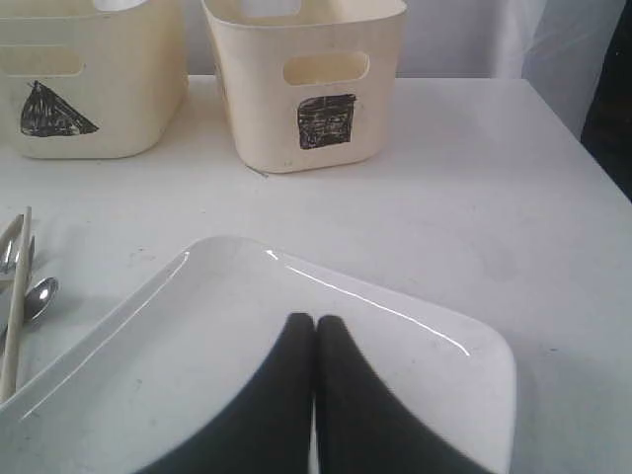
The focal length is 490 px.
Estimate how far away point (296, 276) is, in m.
0.38
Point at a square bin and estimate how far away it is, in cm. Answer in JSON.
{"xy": [305, 85], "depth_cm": 44.0}
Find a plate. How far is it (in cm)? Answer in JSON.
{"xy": [197, 336], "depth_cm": 33.8}
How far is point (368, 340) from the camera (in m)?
0.33
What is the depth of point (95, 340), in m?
0.33
